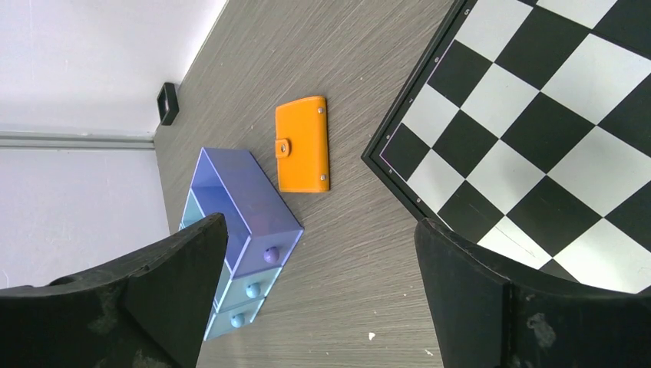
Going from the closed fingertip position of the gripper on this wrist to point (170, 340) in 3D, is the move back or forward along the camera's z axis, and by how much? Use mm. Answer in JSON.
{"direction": "back", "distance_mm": 54}

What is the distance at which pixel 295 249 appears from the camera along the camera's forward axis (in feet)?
1.399

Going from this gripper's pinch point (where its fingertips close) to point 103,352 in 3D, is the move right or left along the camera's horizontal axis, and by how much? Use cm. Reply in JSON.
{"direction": "left", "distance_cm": 4.3}

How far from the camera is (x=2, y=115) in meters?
0.681

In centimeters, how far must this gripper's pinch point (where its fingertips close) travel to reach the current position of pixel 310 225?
25.4

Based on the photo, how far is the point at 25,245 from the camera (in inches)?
27.09

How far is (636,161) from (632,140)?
0.011m

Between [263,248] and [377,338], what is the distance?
158mm

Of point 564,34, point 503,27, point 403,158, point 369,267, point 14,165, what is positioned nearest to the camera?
point 564,34

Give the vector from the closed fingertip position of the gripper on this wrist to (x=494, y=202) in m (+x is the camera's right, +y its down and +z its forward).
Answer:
(0.114, -0.006, 0.070)

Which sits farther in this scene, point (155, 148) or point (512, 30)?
point (155, 148)

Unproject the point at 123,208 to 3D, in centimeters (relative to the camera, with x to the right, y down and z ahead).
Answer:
(-50.9, 6.0, 82.3)

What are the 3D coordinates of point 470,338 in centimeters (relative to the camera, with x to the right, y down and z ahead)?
(4.1, 4.3, 9.3)

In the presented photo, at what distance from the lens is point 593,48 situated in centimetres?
17.7

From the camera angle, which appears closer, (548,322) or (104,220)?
(548,322)

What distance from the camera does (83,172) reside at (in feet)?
2.614

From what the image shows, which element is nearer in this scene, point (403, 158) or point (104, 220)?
point (403, 158)

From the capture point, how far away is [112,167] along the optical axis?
84.0 centimetres

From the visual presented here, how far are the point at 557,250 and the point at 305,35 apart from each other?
0.331 metres

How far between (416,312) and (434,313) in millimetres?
188

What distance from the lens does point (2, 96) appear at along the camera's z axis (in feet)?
2.076

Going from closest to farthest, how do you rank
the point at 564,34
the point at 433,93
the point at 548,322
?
the point at 548,322 → the point at 564,34 → the point at 433,93

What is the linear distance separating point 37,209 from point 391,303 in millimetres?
807

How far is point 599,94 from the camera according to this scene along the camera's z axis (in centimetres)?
17.6

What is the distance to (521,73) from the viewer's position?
203 mm

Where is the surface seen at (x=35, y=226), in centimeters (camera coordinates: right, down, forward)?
(-62.9, 9.0, 70.8)

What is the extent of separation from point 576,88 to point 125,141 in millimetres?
960
